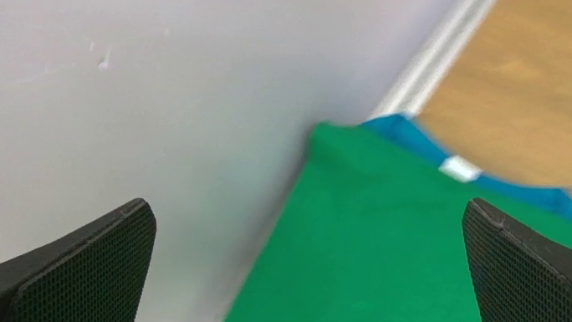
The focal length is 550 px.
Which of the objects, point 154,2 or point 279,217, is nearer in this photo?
point 154,2

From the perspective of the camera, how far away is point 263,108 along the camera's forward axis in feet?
1.27

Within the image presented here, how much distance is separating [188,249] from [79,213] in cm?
11.0

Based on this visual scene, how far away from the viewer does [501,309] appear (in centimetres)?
11.6

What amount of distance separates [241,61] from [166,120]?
2.40 inches

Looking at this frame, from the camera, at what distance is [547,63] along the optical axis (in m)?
0.46

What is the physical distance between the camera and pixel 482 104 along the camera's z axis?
18.16 inches

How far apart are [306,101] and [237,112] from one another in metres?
0.08

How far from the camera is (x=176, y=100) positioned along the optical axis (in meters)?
0.32

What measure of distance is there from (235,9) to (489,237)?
23.4 centimetres

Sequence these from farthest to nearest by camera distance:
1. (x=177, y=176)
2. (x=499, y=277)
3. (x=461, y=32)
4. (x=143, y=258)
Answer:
1. (x=461, y=32)
2. (x=177, y=176)
3. (x=143, y=258)
4. (x=499, y=277)

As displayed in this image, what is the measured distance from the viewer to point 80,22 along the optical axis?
0.819 feet

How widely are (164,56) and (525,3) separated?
354mm

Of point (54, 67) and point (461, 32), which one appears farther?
point (461, 32)

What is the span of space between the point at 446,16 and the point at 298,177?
21.7 cm

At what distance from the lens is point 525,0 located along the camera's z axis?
484 mm

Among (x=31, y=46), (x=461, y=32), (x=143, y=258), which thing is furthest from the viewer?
(x=461, y=32)

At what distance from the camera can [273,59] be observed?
36.8cm

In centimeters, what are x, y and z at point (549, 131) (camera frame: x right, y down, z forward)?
(21.9, -2.4, 43.3)

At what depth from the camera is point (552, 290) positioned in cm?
8.9

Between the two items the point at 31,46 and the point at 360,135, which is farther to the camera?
the point at 360,135

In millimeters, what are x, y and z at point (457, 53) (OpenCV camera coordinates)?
(158, -99, 489)

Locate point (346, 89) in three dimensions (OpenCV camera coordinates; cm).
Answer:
(5.2, -6.2, 46.1)
